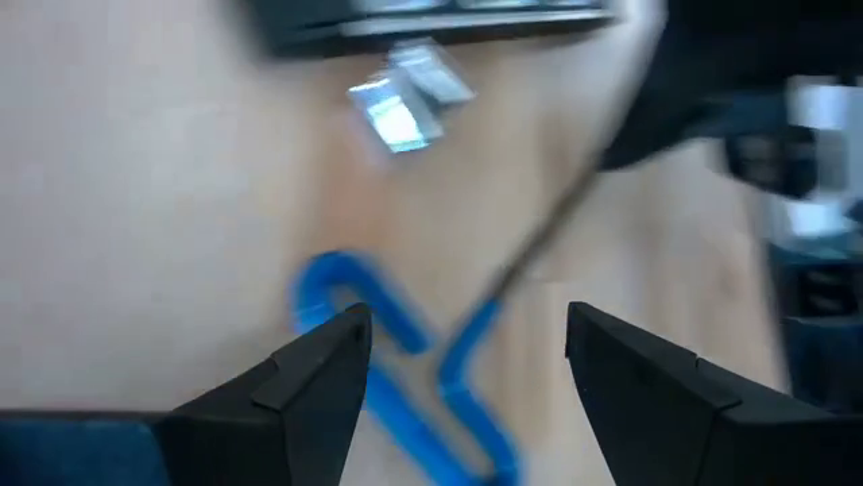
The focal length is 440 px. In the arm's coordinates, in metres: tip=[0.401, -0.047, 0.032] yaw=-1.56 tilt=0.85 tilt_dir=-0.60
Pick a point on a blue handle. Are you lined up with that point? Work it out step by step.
Blue handle: at (397, 411)
Going straight down, the gripper lands at: (399, 337)
Gap right in the picture ≈ 0.000 m
Gap up in the picture ≈ -0.022 m
Picture right, in the arm's axes = (cos(yaw), sin(yaw)) = (cos(-1.56), sin(-1.56)) = (0.011, -1.000)
Picture up, in the arm's axes = (-sin(yaw), cos(yaw)) = (1.000, 0.011)
Move = gap right · picture right + gap up · picture up = 0.000 · (0.011, -1.000) + (-0.022) · (1.000, 0.011) = (-0.022, 0.000) m
New position = tip + move = (0.401, -0.047) + (-0.022, 0.000) = (0.379, -0.047) m
Length of the move = √((-0.022)² + 0.000²) = 0.022 m
Lined up (within 0.02 m)? 0.022 ≥ 0.02, so no
